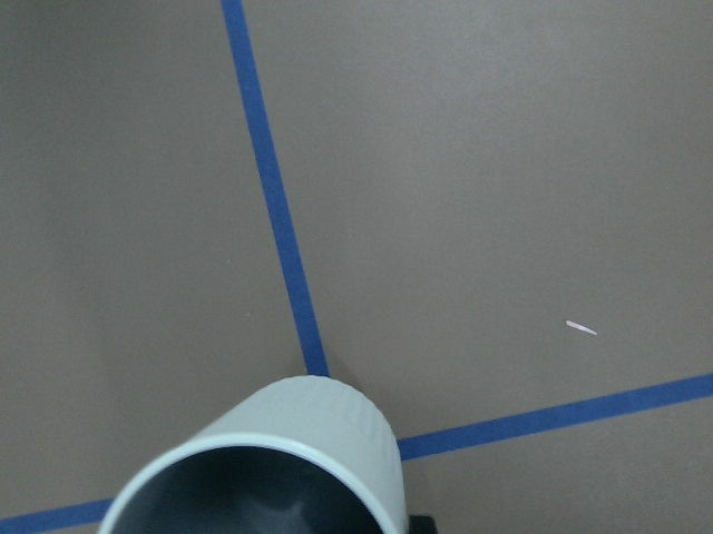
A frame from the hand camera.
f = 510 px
| range to the spot at pixel <403, 41> | 25 cm. |
| estimated depth of the spot at pixel <588, 376> | 24 cm. |
| the spot at pixel <173, 502> ↔ the spot at pixel <588, 376> distance | 18 cm. |
| depth of the spot at pixel <580, 474> | 23 cm. |
| the spot at pixel <578, 288> distance to camera | 24 cm. |
| 3D distance between the spot at pixel <578, 288> and the spot at pixel <174, 240> | 19 cm. |
| Euclidean distance the spot at pixel <580, 474> to the spot at pixel <403, 41> | 22 cm. |
